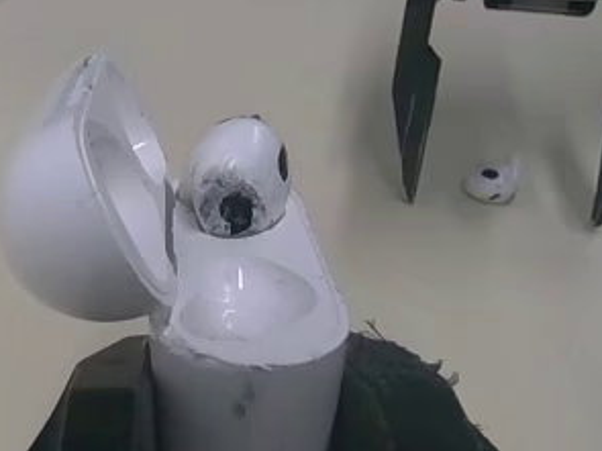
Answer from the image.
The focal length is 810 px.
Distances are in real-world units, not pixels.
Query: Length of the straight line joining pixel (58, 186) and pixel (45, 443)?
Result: Around 2cm, point to point.
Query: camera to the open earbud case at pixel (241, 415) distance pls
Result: Around 8cm.
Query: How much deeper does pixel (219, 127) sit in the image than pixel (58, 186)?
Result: 2cm.
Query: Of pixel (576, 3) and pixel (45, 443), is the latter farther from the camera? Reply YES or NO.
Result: NO.
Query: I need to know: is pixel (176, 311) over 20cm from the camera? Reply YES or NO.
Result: NO.
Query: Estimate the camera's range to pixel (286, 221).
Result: 9cm or so.
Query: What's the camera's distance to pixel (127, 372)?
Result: Close to 8cm.
